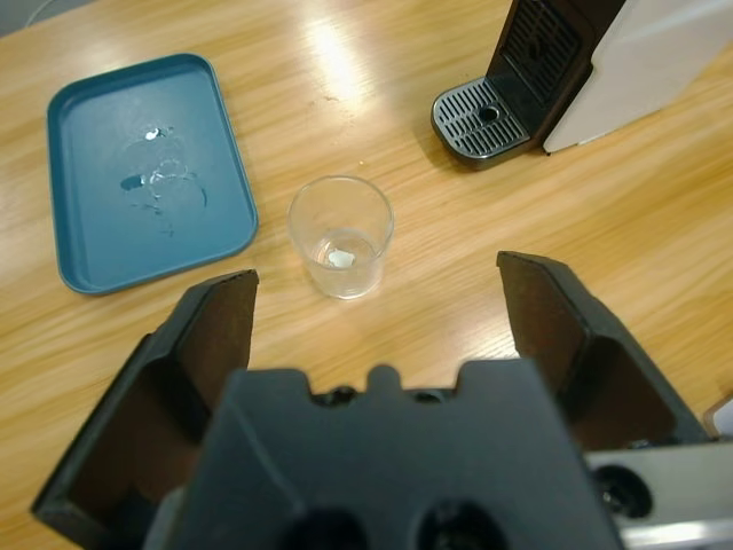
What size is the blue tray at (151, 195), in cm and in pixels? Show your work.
Real size ≈ 17.1 cm
Opposite edges: (53, 198), (235, 145)
Size in the image = sqrt((235 - 53)^2 + (198 - 145)^2) = 190 px
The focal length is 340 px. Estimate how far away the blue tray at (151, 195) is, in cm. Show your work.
Depth = focal length * real size / size in the image = 340 * 17.1 / 190 = 30.6 cm
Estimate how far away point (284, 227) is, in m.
0.315
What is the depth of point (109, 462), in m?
0.059
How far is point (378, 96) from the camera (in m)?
0.359
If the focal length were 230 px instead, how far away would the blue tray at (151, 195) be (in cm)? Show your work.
Depth = focal length * real size / size in the image = 230 * 17.1 / 190 = 20.7 cm
